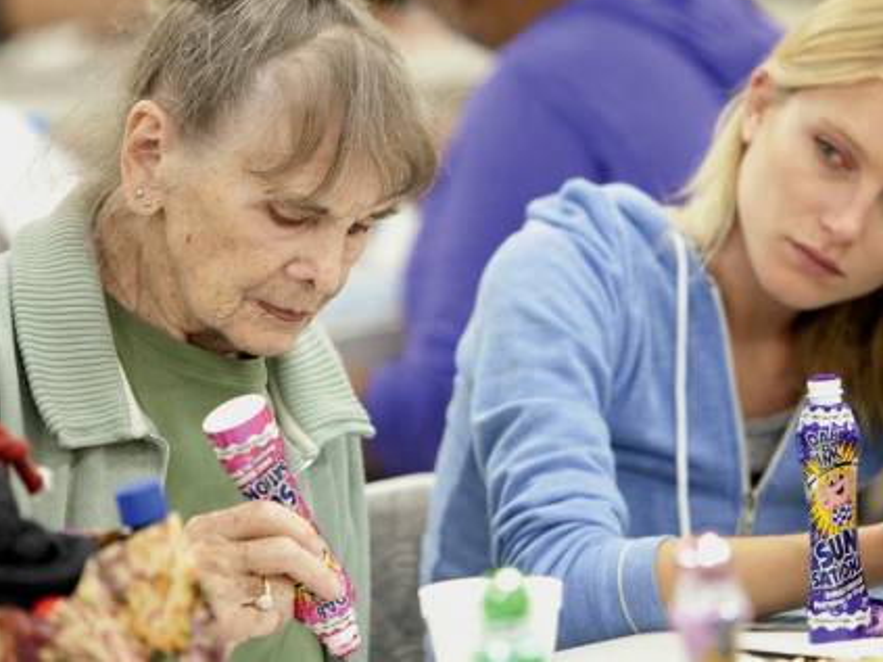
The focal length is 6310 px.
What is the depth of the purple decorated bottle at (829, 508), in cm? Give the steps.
Edges: (823, 375), (839, 641)
Real size: about 14.5 cm
Size in pixels = sqrt((839 - 823)^2 + (641 - 375)^2) = 266 px
Distance from the camera = focal length * real size / size in pixels = 6310 * 14.5 / 266 = 344.0 cm
